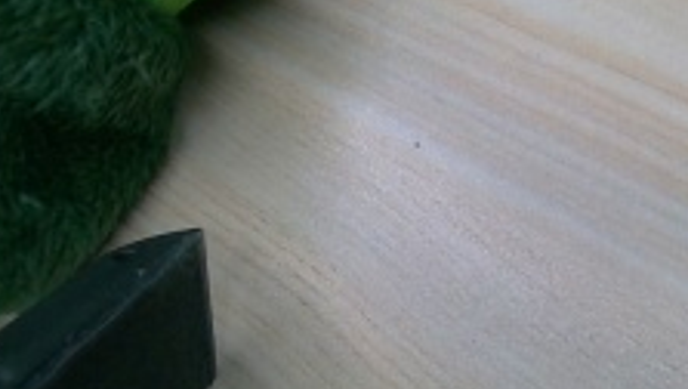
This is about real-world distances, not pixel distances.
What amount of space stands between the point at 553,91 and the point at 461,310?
44 millimetres

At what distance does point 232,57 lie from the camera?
0.130 m

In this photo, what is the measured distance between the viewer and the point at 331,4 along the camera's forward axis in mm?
133

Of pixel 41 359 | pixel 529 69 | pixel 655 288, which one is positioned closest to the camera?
pixel 41 359

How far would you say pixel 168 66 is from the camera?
0.116m

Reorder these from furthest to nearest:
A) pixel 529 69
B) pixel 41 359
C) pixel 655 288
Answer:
pixel 529 69 → pixel 655 288 → pixel 41 359

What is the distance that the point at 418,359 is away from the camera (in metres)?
0.098

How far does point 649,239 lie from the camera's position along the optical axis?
10.0 cm

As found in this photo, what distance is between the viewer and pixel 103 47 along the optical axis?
0.103 m

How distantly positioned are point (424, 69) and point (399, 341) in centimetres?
5.1

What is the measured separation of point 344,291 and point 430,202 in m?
0.020

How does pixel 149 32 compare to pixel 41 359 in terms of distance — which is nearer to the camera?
pixel 41 359

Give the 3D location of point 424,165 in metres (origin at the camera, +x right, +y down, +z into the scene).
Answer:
(0.014, -0.005, 0.113)

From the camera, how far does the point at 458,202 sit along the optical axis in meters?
0.109

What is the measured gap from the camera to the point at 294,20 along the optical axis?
0.132m

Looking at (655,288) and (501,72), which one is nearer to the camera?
(655,288)

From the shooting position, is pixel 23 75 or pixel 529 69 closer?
pixel 23 75

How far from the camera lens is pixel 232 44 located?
0.431 ft

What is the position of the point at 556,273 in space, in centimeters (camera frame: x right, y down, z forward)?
(3.3, 1.2, 10.0)

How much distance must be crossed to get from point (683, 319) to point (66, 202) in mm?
94

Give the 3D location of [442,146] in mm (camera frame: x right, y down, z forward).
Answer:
(17, -8, 114)

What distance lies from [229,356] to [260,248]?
17mm
